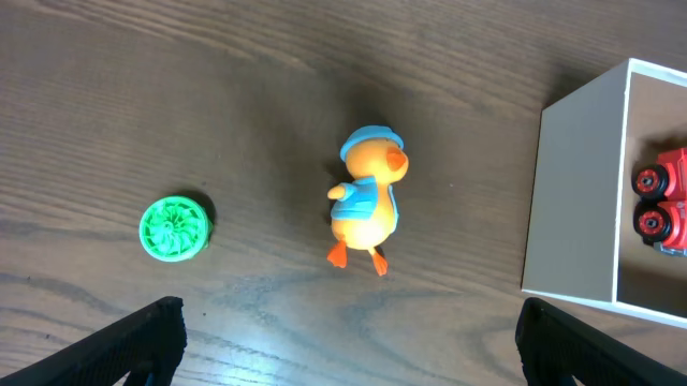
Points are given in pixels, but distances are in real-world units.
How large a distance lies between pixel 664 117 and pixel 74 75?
0.54 metres

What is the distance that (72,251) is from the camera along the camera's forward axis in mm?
285

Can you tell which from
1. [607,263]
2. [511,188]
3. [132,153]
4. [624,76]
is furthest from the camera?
[511,188]

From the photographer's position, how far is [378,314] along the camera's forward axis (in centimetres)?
30.6

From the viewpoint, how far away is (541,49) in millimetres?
375

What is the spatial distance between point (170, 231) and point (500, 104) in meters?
0.33

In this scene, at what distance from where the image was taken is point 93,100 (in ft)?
1.01

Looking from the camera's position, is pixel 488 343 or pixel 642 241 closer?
pixel 488 343

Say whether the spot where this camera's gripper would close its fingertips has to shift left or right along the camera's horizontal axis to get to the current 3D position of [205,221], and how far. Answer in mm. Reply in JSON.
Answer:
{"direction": "left", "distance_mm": 112}

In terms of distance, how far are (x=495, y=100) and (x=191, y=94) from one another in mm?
299

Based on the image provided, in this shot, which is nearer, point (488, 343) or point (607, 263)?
point (607, 263)

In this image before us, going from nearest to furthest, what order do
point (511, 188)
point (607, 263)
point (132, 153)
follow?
1. point (607, 263)
2. point (132, 153)
3. point (511, 188)

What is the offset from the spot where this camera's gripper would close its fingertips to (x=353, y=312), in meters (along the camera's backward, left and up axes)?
(-0.209, -0.008, -0.070)

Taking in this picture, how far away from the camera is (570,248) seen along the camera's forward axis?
271mm

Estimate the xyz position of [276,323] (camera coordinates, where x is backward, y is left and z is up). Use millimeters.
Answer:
(-295, 59, -110)

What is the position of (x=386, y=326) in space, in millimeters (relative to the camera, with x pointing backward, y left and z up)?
(-305, -36, -117)

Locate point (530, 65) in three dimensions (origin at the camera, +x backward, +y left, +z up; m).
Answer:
(-0.370, -0.198, 0.137)

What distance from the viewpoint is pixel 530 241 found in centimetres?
32.8

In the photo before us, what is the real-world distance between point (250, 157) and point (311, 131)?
6.1 cm

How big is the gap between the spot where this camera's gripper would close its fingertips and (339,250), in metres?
0.17

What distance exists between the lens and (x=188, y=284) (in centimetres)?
29.2

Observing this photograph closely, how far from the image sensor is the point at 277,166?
1.044 feet

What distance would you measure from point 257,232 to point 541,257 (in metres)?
0.25

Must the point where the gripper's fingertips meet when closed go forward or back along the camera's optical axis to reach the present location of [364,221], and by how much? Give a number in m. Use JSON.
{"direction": "forward", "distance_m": 0.172}

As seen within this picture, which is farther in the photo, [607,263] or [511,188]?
[511,188]

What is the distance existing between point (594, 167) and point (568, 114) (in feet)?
0.24

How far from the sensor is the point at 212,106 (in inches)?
12.63
